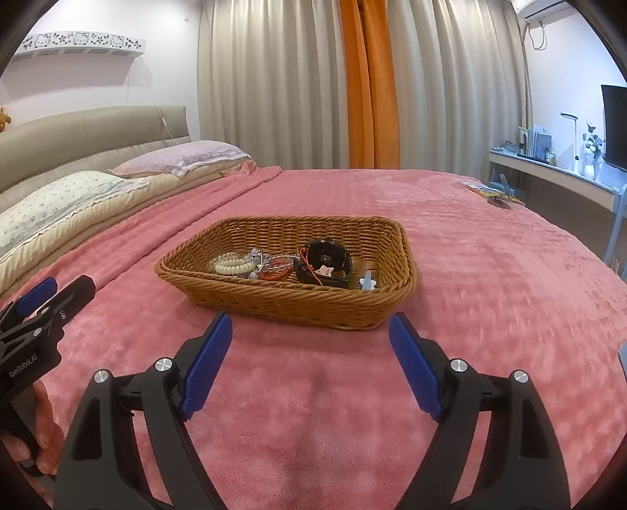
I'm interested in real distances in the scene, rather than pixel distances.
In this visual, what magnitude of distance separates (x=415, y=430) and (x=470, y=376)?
10.2 centimetres

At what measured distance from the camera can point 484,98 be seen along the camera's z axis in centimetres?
134.3

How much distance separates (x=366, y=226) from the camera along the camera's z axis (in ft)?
1.104

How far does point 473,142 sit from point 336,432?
7.315 feet

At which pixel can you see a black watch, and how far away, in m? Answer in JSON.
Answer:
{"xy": [325, 263], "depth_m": 0.287}

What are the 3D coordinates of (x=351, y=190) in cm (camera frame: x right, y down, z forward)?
(12.9, -21.7, 78.5)

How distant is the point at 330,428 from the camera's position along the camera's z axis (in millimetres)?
137

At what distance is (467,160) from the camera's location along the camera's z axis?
1641 millimetres

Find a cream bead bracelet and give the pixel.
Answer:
(231,267)

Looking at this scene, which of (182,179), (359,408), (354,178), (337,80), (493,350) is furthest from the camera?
(337,80)

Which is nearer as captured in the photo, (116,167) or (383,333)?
(383,333)

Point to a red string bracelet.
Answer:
[276,275]

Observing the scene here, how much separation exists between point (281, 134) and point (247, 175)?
87.1 cm

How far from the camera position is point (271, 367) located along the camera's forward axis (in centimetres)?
19.0

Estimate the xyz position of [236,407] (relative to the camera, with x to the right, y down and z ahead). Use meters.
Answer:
(-0.059, 0.118, 0.153)

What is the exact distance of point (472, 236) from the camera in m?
0.404

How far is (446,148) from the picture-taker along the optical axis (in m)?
1.656

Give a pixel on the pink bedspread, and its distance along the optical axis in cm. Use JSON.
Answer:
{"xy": [490, 275], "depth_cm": 28.0}

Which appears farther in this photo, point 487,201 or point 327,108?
point 327,108

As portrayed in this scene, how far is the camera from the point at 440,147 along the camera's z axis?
65.19 inches

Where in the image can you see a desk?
(557, 173)

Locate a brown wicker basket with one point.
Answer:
[274,304]

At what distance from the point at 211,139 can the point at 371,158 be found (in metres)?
1.488
